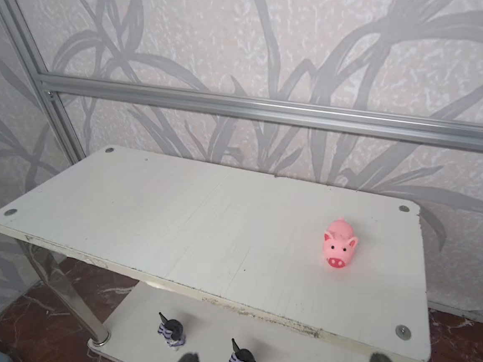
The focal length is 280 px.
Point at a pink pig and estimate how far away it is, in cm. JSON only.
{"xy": [339, 236], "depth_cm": 27.6}
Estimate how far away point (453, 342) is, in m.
0.580
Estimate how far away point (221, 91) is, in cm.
57.2
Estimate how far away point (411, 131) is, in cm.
45.5
